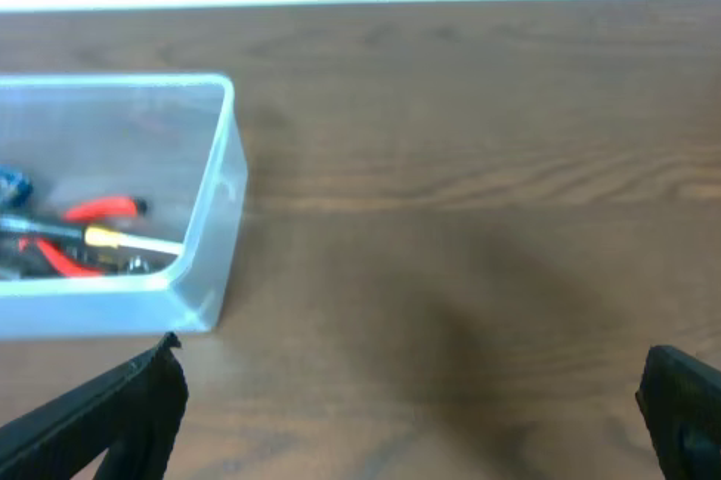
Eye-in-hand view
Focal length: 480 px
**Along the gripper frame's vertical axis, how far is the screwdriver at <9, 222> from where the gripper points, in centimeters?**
down by 9.2

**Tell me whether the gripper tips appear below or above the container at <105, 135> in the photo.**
Below

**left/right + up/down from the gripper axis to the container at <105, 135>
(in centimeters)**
left by 26.2 / down by 3.8

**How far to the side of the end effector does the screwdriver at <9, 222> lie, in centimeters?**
left by 31.7

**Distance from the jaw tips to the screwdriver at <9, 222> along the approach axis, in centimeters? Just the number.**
26.4

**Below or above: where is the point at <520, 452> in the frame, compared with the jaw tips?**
Below

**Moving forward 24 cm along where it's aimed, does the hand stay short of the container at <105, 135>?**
Yep

